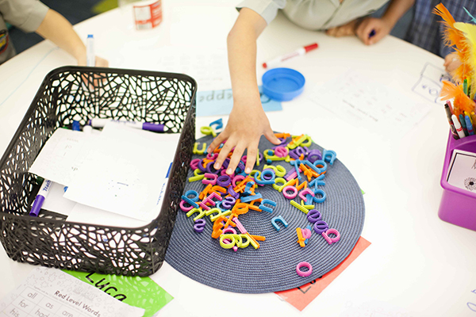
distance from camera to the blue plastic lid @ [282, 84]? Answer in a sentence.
The picture puts the blue plastic lid @ [282, 84] at a depth of 119.4 cm.
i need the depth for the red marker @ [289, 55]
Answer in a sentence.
The red marker @ [289, 55] appears at a camera distance of 124.7 cm.
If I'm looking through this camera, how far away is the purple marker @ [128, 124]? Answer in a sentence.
The range from the camera to the purple marker @ [128, 124] is 103.8 cm.
